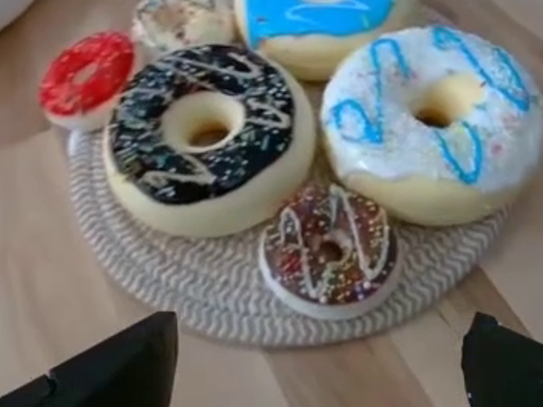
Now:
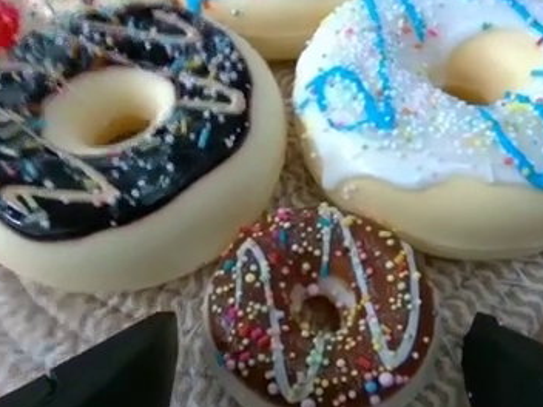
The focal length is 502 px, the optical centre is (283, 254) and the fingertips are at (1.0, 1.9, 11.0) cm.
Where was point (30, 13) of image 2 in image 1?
[137, 42]
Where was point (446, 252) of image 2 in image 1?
[412, 220]
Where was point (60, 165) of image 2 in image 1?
[178, 159]
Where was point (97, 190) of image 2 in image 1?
[201, 175]
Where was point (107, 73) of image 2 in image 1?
[199, 95]
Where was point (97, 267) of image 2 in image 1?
[199, 221]
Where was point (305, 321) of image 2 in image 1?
[321, 254]
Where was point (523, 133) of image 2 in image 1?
[459, 149]
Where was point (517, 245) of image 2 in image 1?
[454, 217]
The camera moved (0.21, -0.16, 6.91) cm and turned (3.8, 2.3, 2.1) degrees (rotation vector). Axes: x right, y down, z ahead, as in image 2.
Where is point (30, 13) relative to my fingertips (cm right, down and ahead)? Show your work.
Same point in image 1: (137, 42)
Lens distortion: small
With the camera's turn undone = (137, 42) rotated by (-3.8, -2.3, -2.1) degrees = (112, 84)
Parallax in x = 112 - 30 = 82 px
Pixels from centre = 112 - 283 = -171 px
Depth = (focal length * move right - pixels from centre * move ahead) / parallax = (502 * 0.21 - (-171) * 6.91) / 82 = (105.42 - (-1181.61)) / 82 = 1287.03 / 82 = 15.7 cm
Right of the camera: about -8.1 cm
Down from the camera: about -7.6 cm
From the fingertips = (right, down, depth) - fingertips = (-8.1, -7.6, 15.7) - (1.0, 1.9, 11.0) = (-9.1, -9.5, 4.7) cm
Between the fingers? no
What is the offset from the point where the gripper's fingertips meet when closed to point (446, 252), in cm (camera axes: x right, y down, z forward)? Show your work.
Same point in image 1: (412, 220)
Lens distortion: small
With the camera's turn undone = (412, 220) rotated by (-3.8, -2.3, -2.1) degrees = (390, 249)
Parallax in x = 390 - 446 = -56 px
Pixels from centre = 390 - 283 = 107 px
Depth = (focal length * move right - pixels from centre * move ahead) / parallax = (502 * 0.21 - 107 * 6.91) / (-56) = (105.42 - 739.37) / (-56) = -633.95 / (-56) = 11.3 cm
Right of the camera = (x - centre x) * depth / focal length = (446 - 283) * 11.3 / 502 = 3.7 cm
Down from the camera = (y - centre y) * depth / focal length = (252 - 254) * 11.3 / 502 = 0.0 cm
From the fingertips = (right, down, depth) - fingertips = (3.7, 0.0, 11.3) - (1.0, 1.9, 11.0) = (2.7, -1.9, 0.3) cm
Between the fingers? maybe
